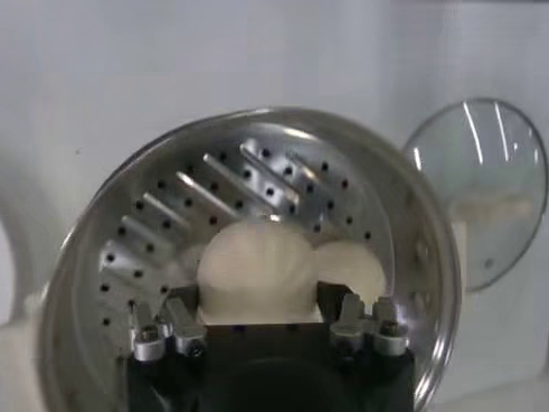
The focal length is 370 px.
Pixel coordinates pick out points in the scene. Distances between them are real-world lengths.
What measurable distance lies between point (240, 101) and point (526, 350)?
637mm

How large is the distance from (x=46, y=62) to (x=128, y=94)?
0.084 m

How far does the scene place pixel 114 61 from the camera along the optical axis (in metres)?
0.380

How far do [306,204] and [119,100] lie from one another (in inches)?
9.30

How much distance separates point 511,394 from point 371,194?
57.3cm

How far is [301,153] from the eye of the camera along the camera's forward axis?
306 mm

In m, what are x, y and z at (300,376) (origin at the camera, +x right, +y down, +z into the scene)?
(0.009, 0.061, 0.132)

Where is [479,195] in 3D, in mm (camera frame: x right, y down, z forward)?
(277, -14, 518)

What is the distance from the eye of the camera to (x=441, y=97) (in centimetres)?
51.7

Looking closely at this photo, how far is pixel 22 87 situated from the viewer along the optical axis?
35.7 cm

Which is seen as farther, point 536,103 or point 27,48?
point 536,103

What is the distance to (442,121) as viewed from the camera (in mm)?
523

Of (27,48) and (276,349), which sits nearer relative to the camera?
(276,349)

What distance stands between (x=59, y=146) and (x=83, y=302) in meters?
0.198

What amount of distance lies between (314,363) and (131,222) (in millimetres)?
187

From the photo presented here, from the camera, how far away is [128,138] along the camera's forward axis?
0.399 metres

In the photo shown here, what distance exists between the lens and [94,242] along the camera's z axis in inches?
10.30

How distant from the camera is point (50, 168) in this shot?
378 millimetres

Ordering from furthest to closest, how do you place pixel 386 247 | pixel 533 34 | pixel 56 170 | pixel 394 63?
pixel 533 34 > pixel 394 63 > pixel 56 170 > pixel 386 247

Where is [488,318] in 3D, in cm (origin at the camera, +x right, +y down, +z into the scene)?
(34.3, 18.1, 61.0)

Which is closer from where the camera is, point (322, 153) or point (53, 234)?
point (322, 153)

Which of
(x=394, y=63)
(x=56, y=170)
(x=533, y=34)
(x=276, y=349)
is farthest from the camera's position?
(x=533, y=34)

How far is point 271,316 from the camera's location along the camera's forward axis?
218mm
